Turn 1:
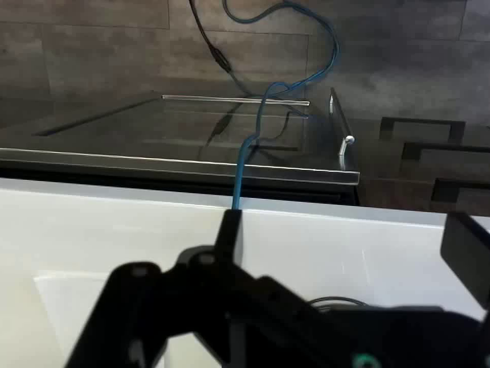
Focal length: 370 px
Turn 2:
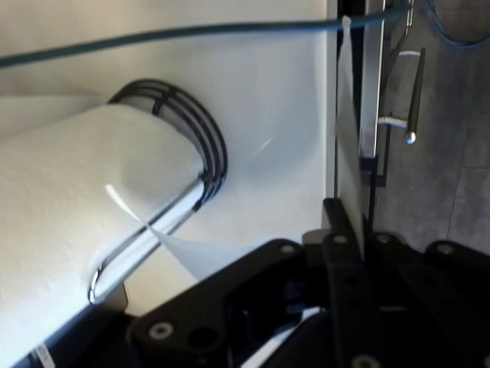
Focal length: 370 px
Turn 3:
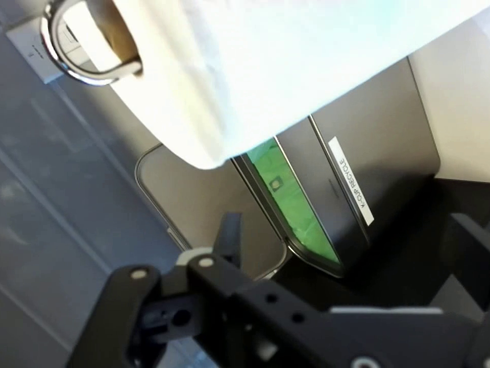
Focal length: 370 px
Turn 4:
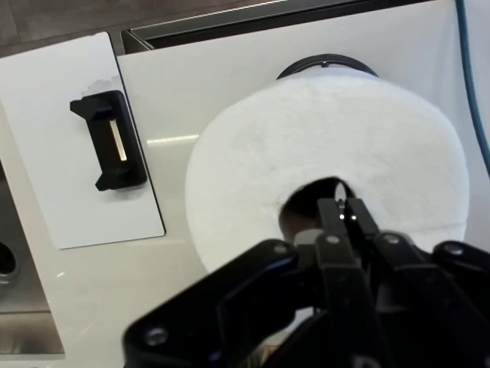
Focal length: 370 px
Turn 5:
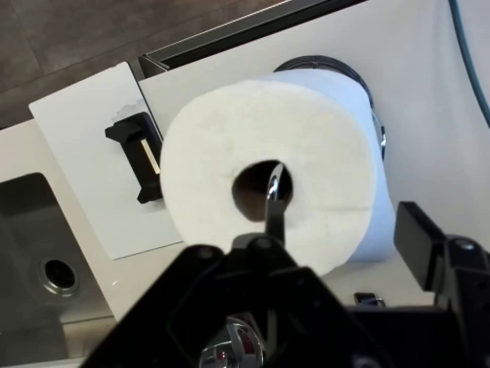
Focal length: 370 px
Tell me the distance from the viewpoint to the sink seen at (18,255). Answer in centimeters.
Roughly 82.0 cm.

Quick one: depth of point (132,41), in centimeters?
I'd estimate 144.0 cm.

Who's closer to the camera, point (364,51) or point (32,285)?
point (364,51)

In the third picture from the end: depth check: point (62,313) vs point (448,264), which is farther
It's point (62,313).

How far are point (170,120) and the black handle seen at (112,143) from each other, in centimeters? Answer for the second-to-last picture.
Best guess: 9.2 cm.

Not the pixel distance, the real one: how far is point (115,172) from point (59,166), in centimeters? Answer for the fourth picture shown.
Around 11.7 cm.

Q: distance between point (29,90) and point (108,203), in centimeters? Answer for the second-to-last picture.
It's about 20.3 cm.

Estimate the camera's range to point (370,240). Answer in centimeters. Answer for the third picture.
Approximately 43.7 cm.

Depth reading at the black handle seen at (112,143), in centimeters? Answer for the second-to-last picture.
I'd say 55.6 cm.

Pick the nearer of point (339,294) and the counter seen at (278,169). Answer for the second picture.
That's point (339,294).

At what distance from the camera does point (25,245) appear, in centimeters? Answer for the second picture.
I'd say 23.8 cm.

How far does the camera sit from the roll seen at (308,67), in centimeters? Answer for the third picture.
It's 17.1 cm away.

